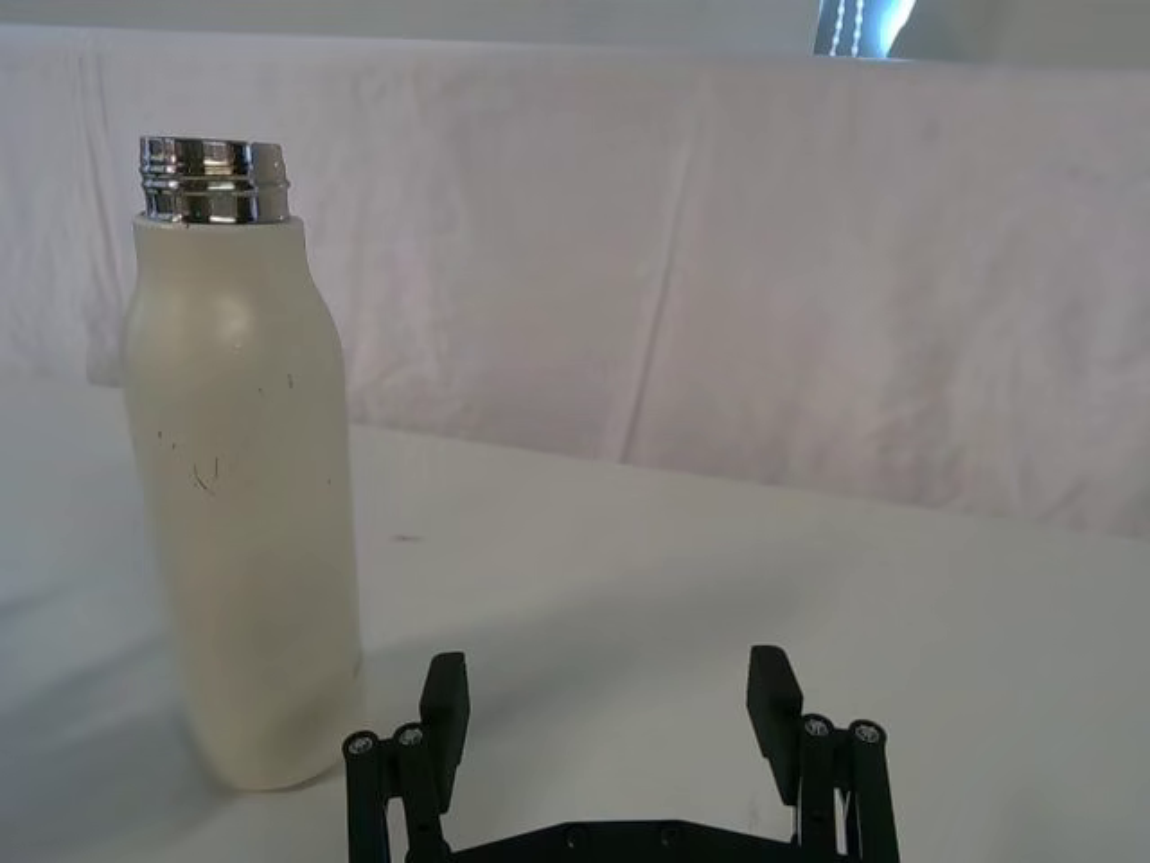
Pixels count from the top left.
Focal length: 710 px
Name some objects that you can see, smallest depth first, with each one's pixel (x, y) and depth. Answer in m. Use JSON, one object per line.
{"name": "cream metal bottle", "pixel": [234, 382], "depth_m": 0.208}
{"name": "white cloth", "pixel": [926, 284], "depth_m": 0.528}

